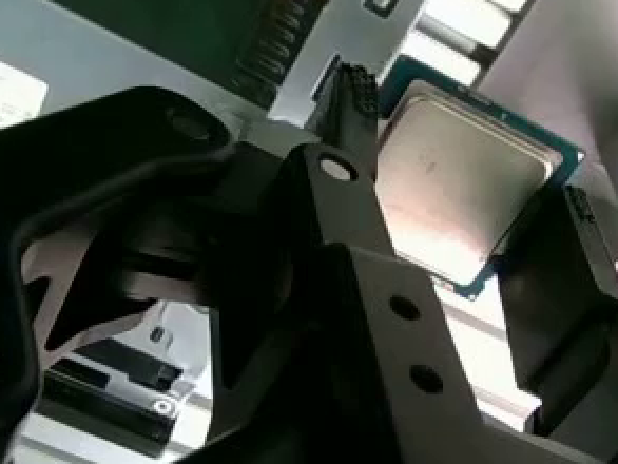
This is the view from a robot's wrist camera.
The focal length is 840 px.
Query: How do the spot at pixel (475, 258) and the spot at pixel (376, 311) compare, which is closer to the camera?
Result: Closer: the spot at pixel (376, 311)
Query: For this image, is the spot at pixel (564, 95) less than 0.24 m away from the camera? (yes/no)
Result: no
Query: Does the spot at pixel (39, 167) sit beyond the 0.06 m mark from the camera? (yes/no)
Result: yes
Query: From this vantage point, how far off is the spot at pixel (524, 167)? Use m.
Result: Maybe 0.147 m.
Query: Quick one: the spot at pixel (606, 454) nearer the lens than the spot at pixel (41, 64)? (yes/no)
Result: yes
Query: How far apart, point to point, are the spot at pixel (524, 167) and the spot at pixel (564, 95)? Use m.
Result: Roughly 0.207 m in a straight line.
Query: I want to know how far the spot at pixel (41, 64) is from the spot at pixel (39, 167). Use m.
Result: Best guess: 0.102 m.
